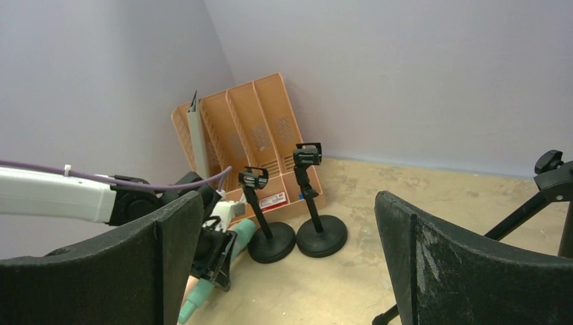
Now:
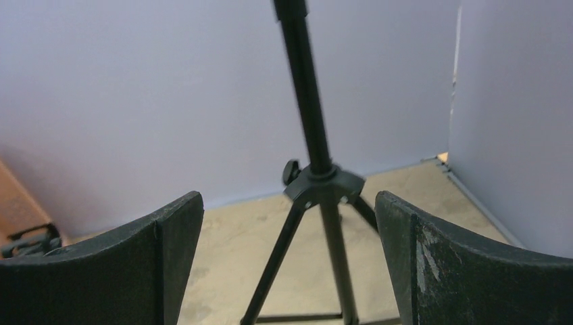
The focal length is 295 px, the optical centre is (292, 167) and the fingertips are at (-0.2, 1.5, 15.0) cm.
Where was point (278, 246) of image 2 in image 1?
[502, 224]
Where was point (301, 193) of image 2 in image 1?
[555, 185]
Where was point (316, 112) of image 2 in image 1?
out of view
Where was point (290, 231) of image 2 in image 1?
[524, 215]
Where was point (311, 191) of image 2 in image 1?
[568, 186]
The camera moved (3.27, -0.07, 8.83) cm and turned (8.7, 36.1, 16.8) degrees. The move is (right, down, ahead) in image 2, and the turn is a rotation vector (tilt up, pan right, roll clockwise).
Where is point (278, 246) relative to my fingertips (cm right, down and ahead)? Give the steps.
Same point in image 1: (502, 224)
Lens distortion: too large to triangulate
Depth by eye ≈ 27.2 cm
Right of the camera = (x - centre x) * depth / focal length = (278 - 292) * 27.2 / 295 = -1.3 cm
Down from the camera = (y - centre y) * depth / focal length = (246 - 167) * 27.2 / 295 = 7.3 cm
Offset = (right, down, depth) - fingertips = (-1.3, 7.3, 27.2) - (-0.2, 1.5, 15.0) = (-1.1, 5.8, 12.2) cm
Is that point where the fingertips would close? no
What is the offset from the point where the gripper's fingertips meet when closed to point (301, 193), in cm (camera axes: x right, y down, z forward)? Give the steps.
Same point in image 1: (555, 185)
Lens distortion: small, but the point shifts too little to triangulate reliably
Depth by eye ≈ 24.9 cm
Right of the camera = (x - centre x) * depth / focal length = (301 - 292) * 24.9 / 295 = 0.8 cm
Down from the camera = (y - centre y) * depth / focal length = (193 - 167) * 24.9 / 295 = 2.2 cm
Offset = (right, down, depth) - fingertips = (0.8, 2.2, 24.9) - (-0.2, 1.5, 15.0) = (1.0, 0.7, 9.9) cm
Is that point where the fingertips would close? no
